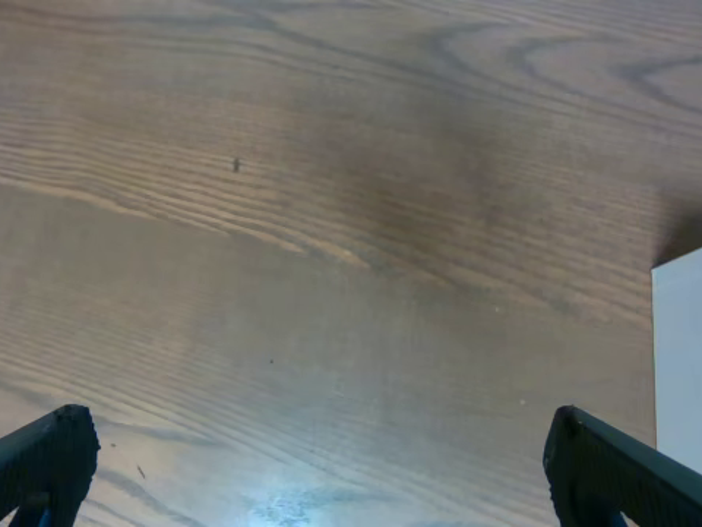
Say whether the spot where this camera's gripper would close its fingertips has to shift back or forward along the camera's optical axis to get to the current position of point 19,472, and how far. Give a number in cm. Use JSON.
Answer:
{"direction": "back", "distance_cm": 2.5}

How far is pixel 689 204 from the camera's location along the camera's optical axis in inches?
17.65

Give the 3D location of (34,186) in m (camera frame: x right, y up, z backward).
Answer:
(-0.335, 0.081, -0.473)

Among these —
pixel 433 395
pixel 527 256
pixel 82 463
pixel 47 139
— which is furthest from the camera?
pixel 47 139

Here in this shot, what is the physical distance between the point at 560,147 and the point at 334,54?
0.246 metres

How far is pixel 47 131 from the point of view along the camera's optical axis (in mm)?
491

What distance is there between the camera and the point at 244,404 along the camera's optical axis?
1.348 feet

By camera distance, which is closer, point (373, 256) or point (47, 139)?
point (373, 256)

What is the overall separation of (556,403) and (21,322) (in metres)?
0.495

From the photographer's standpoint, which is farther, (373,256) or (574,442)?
(373,256)

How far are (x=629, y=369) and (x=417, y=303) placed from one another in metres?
0.180

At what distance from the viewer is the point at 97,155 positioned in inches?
18.92

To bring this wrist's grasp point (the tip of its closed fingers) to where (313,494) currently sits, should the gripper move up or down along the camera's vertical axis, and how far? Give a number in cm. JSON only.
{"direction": "down", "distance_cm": 15.7}

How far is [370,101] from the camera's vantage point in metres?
0.487

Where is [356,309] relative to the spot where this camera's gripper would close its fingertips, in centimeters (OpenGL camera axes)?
(1.3, -0.8, -33.6)

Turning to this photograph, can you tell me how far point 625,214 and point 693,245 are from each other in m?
0.060

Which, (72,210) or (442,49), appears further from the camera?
(442,49)

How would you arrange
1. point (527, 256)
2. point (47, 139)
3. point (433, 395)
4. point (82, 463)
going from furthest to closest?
point (47, 139), point (527, 256), point (433, 395), point (82, 463)

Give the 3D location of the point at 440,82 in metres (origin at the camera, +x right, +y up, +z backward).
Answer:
(0.090, 0.183, -0.490)

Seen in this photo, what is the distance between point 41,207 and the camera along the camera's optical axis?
0.467m

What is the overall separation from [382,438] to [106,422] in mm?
247

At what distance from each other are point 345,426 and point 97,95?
0.436 metres

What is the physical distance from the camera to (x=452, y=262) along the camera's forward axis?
0.440 m

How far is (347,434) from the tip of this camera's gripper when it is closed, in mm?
327

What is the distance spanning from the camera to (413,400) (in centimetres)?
40.9

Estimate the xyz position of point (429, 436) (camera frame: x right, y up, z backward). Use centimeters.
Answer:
(6.4, -14.4, -40.1)

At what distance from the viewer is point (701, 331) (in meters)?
0.358
